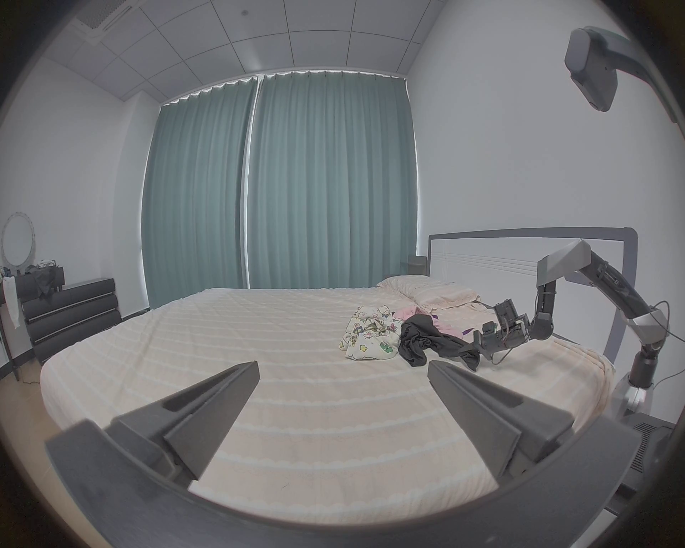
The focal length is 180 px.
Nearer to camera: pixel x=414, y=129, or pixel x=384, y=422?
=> Pixel x=384, y=422
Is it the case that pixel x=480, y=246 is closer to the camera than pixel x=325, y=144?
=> Yes
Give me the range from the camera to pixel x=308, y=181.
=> 1.73 m
